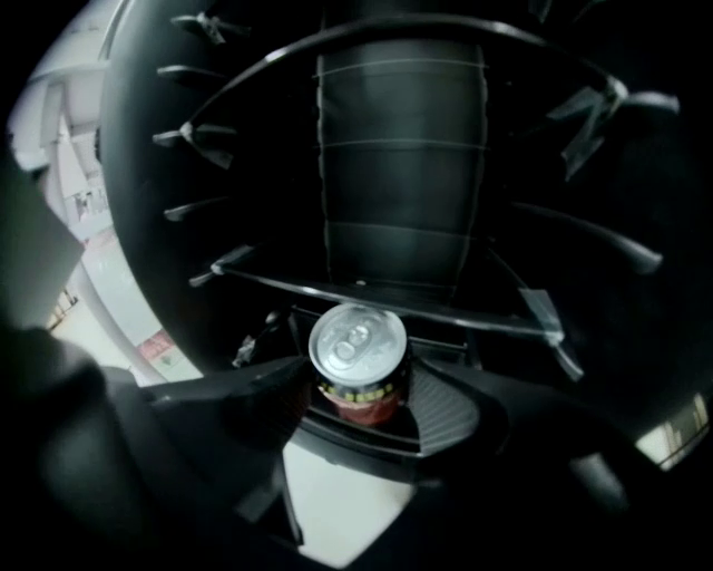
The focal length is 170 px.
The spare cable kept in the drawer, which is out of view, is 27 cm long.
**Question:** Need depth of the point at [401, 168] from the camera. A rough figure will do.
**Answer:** ~247 millimetres

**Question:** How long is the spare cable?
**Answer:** The spare cable is 27 cm long.

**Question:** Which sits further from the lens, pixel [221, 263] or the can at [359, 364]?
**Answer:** pixel [221, 263]

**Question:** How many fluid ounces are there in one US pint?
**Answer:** There are 16 US fluid ounces in one US pint.

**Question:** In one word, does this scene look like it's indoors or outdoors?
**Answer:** Indoors

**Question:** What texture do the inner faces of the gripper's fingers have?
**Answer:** Fine parallel ridges

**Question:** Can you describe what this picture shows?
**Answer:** A gripper's dark, ridged fingers are on either side of a drink can with a silver top, in front of a dark structure with a ribbed panel and clear, shiny strips.

